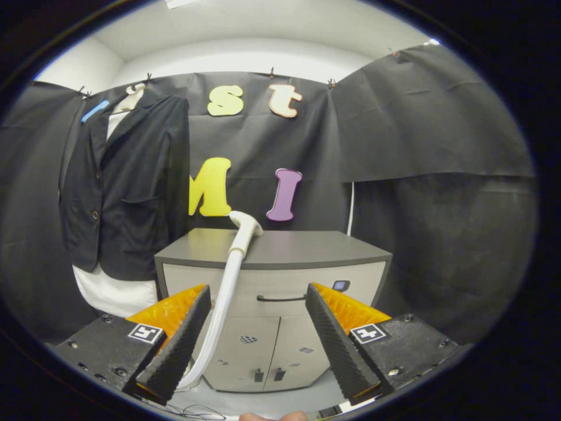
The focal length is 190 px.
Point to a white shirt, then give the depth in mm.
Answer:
(113,293), 326 mm

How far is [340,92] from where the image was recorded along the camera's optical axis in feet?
2.698

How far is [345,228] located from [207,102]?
1089 millimetres

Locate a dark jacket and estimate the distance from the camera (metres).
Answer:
[127,187], 0.361 metres

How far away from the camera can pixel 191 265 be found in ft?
1.050

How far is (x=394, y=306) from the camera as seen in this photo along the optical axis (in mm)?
596

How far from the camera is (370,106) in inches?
25.97

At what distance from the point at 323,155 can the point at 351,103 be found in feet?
1.236

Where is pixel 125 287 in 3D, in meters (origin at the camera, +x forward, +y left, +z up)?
(0.337, 0.415, -0.246)

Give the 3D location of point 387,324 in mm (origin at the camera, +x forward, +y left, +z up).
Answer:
(67, -58, -66)

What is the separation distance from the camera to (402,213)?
2.095 ft

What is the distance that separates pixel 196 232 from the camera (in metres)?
0.555

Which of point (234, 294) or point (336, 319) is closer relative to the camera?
point (336, 319)

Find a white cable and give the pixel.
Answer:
[351,207]

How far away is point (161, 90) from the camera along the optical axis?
0.722 metres

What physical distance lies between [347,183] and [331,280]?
71.3 cm

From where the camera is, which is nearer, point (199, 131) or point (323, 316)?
point (323, 316)

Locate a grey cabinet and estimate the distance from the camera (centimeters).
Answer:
(291,248), 45.4 centimeters

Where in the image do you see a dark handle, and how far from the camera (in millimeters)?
(280, 298), 361 millimeters

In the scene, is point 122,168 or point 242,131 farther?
point 242,131

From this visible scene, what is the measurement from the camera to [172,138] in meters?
0.405

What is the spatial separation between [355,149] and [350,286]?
28.50 inches
